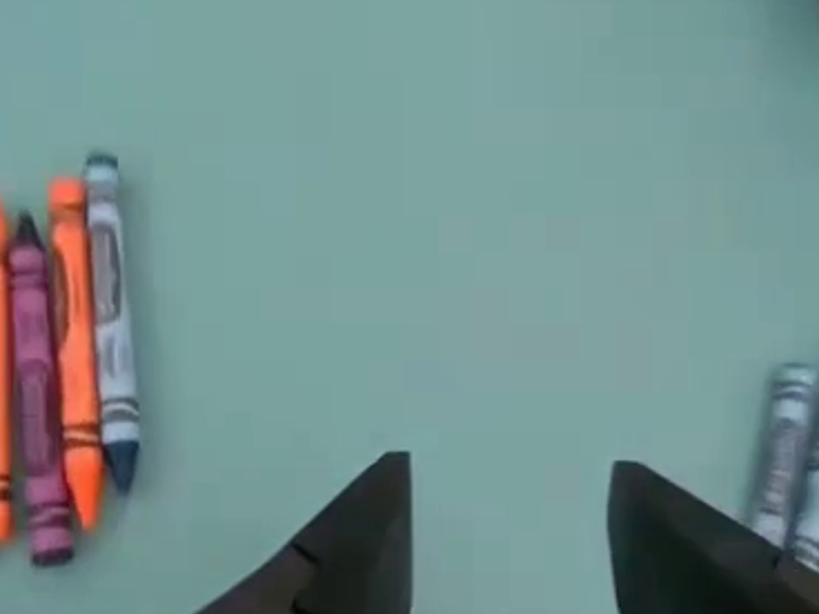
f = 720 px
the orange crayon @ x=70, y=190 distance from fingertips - 6 in
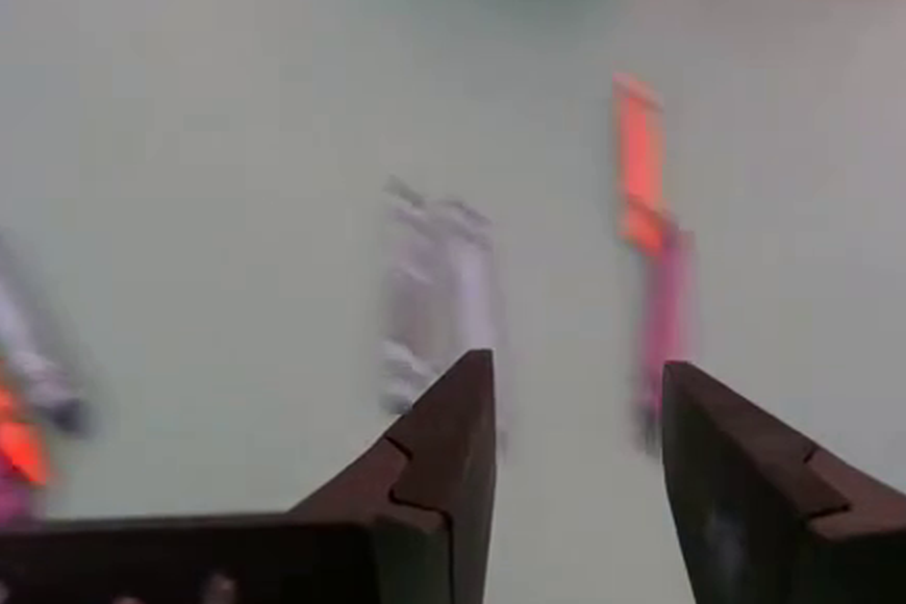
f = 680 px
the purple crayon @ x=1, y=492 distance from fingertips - 6 in
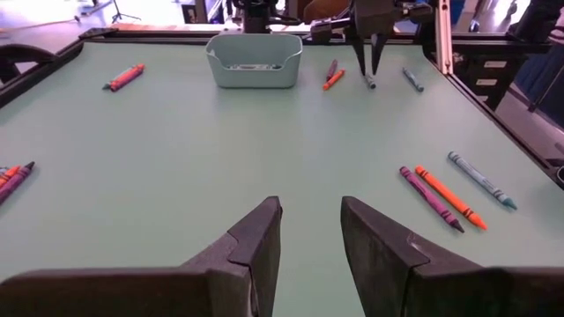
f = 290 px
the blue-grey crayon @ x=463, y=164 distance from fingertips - 12 in
